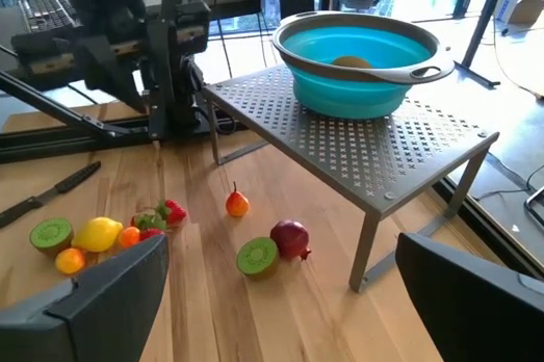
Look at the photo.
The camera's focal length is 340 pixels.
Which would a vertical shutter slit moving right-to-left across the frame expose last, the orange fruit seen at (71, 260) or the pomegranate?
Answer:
the orange fruit
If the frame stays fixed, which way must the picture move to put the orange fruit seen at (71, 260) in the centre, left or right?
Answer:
right
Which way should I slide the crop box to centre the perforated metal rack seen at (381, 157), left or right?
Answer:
right
